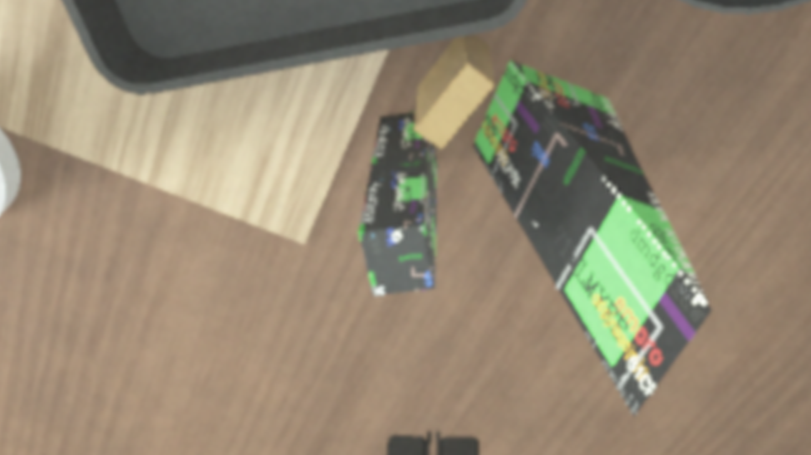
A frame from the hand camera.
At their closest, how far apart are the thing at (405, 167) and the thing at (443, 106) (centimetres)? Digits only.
0.8
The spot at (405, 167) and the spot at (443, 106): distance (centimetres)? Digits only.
3.6
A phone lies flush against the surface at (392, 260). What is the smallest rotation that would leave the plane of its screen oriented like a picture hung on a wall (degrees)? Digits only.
90
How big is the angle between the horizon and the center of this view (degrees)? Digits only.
59
